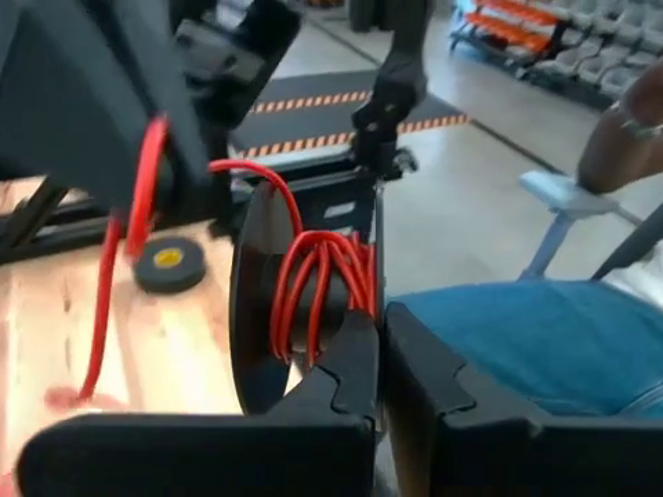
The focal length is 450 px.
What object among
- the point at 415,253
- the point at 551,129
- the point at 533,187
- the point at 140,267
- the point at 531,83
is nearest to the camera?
the point at 140,267

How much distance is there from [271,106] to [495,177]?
1330 mm

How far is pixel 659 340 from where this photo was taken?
59.7cm

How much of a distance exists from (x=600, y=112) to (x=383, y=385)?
11.602 feet

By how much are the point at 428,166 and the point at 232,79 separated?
7.124 feet

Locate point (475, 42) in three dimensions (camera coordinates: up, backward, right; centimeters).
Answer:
(170.4, -367.7, 119.1)

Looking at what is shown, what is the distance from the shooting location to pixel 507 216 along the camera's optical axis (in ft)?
6.389

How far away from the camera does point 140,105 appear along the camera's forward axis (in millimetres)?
75

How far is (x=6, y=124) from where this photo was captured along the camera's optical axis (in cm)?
7.6

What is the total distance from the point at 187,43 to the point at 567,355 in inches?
23.77

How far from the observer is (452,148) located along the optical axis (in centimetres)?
243.5

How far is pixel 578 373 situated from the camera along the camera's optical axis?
1.899ft

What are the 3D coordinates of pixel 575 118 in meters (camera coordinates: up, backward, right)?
(0.854, -2.901, 1.595)

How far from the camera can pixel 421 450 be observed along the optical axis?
0.068m

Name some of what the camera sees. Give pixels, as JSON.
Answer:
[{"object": "red cord", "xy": [321, 283]}]

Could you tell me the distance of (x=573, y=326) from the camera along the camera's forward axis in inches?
23.75

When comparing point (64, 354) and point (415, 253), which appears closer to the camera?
point (64, 354)

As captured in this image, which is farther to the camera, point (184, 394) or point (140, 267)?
point (140, 267)
